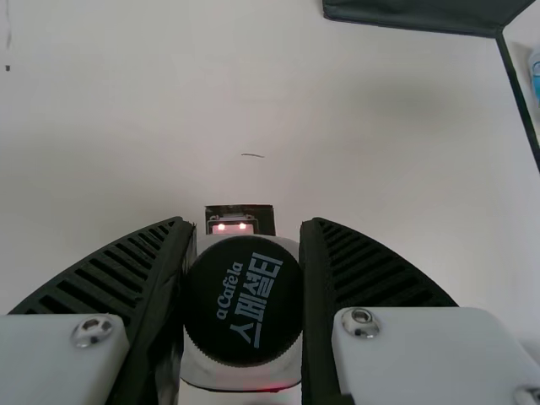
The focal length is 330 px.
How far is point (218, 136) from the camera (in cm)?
36.4
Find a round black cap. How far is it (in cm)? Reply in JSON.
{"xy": [242, 293], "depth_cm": 10.0}
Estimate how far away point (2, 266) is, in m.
0.282
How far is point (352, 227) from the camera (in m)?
0.372
